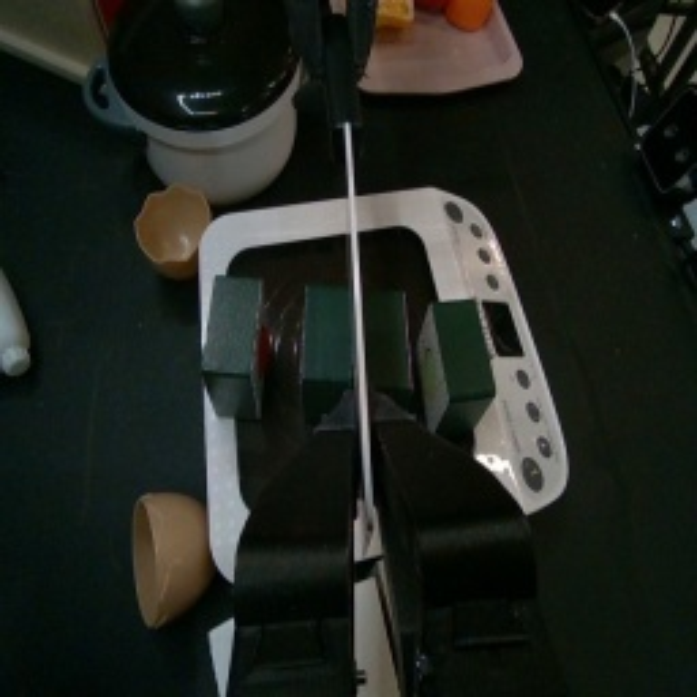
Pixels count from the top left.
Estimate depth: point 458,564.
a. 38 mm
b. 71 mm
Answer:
b
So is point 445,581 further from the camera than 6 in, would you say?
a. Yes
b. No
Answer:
b
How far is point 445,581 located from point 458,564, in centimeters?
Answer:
0.3 cm
